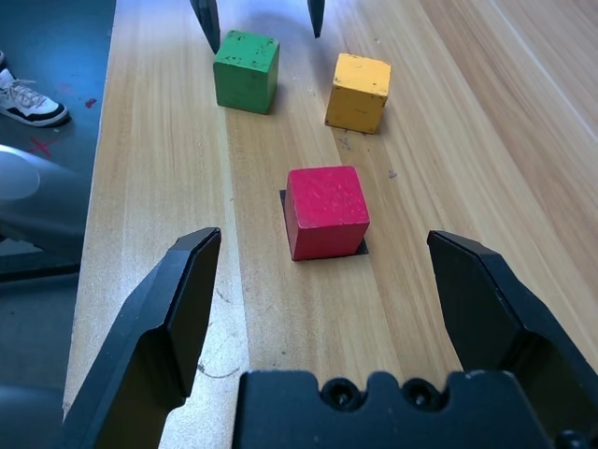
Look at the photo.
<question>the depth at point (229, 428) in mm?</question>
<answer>176 mm</answer>
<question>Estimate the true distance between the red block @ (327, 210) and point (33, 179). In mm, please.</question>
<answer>381 mm</answer>
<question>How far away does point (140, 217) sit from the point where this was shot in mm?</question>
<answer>232 mm</answer>
